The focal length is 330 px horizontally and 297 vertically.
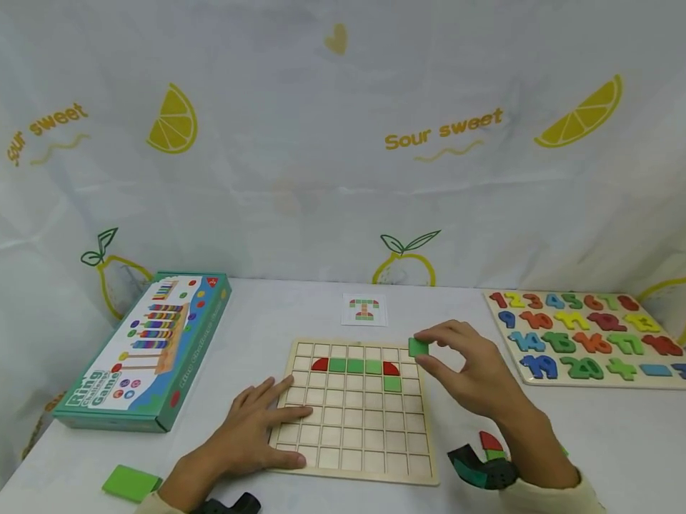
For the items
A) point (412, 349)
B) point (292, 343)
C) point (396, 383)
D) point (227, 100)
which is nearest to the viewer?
point (412, 349)

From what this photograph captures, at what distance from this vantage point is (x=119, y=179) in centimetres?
55.0

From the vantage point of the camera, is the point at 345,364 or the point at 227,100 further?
the point at 345,364

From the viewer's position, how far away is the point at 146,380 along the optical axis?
18.73 inches

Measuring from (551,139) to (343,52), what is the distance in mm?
351

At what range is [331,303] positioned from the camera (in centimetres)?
67.0

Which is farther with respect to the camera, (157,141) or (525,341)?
(525,341)

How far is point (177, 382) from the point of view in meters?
0.483

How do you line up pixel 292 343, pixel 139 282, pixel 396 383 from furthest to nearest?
pixel 139 282
pixel 292 343
pixel 396 383

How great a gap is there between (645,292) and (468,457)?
60.3 cm

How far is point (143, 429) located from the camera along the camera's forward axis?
43.6cm

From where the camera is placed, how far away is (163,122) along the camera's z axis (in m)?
0.486

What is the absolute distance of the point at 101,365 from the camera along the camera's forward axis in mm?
492

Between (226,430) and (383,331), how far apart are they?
0.304 m

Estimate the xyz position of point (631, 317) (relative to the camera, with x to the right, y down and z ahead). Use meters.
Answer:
(0.538, 0.127, 0.635)

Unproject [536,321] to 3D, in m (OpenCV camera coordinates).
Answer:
(0.357, 0.134, 0.625)

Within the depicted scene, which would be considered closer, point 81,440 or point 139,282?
point 81,440

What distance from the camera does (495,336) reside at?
60.4cm

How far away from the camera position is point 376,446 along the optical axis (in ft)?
1.487

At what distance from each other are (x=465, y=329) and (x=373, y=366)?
0.675 feet

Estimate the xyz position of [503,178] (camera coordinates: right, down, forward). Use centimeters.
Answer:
(26.5, -14.3, 55.8)

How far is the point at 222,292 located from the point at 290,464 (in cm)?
35.1

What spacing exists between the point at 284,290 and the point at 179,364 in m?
0.258
